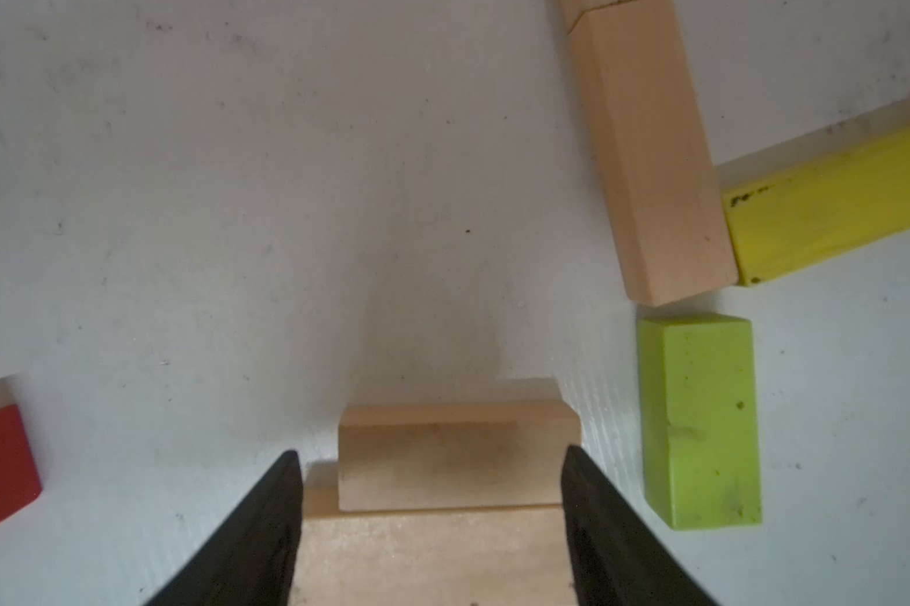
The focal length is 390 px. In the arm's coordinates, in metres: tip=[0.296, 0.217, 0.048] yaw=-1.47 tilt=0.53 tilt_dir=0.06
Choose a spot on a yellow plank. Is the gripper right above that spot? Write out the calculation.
Yellow plank: pixel (845, 200)
Going straight down, the gripper lands at: (422, 431)
Gap right in the image ≈ 0.135 m
Gap up in the image ≈ 0.068 m
Image right, in the arm's axes = (cos(yaw), sin(yaw)) = (cos(-1.47), sin(-1.47)) = (0.101, -0.995)
Image up, in the arm's axes = (-sin(yaw), cos(yaw)) = (0.995, 0.101)
Move = gap right × image right + gap up × image up = 0.135 × (0.101, -0.995) + 0.068 × (0.995, 0.101) = (0.081, -0.127) m
Goal = tip + move = (0.296, 0.217) + (0.081, -0.127) = (0.377, 0.090) m
Distance to move = √(0.081² + (-0.127)²) = 0.151 m
Lined up (within 0.02 m)? 0.151 ≥ 0.02, so no
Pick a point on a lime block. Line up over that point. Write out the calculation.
Lime block: pixel (699, 423)
Going straight down, the gripper lands at: (422, 431)
Gap right in the image ≈ 0.088 m
Gap up in the image ≈ 0.002 m
Image right, in the arm's axes = (cos(yaw), sin(yaw)) = (cos(-1.47), sin(-1.47)) = (0.101, -0.995)
Image up, in the arm's axes = (-sin(yaw), cos(yaw)) = (0.995, 0.101)
Move = gap right × image right + gap up × image up = 0.088 × (0.101, -0.995) + 0.002 × (0.995, 0.101) = (0.011, -0.087) m
Goal = tip + move = (0.296, 0.217) + (0.011, -0.087) = (0.307, 0.130) m
Distance to move = √(0.011² + (-0.087)²) = 0.088 m
Already lined up (within 0.02 m)? 0.088 ≥ 0.02, so no
